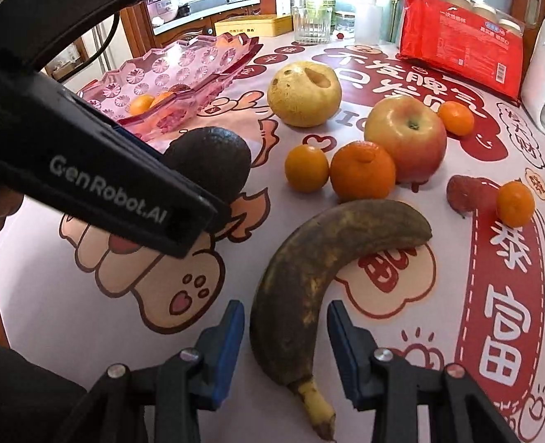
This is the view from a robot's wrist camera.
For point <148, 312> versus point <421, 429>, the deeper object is point <148, 312>.
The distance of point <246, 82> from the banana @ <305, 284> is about 303 mm.
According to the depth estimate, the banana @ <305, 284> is 115 mm from the camera.
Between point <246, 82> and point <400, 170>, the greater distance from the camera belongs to point <246, 82>.
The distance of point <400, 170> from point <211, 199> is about 129 mm.
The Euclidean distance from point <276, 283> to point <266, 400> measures 64 mm.
